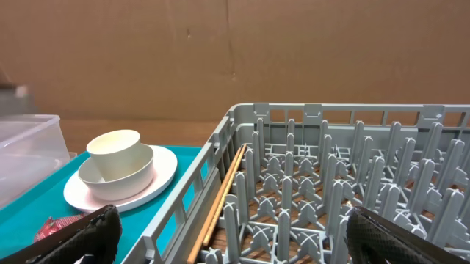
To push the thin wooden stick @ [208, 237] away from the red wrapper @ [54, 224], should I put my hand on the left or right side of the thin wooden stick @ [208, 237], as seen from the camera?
left

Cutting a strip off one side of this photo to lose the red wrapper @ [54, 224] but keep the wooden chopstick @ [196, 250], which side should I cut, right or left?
left

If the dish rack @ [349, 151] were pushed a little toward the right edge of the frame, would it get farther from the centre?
yes

